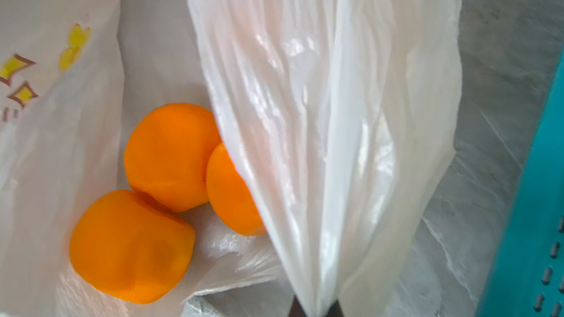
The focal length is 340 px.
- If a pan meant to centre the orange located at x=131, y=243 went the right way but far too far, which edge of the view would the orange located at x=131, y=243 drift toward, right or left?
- right
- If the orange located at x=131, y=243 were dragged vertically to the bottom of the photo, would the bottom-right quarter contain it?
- no
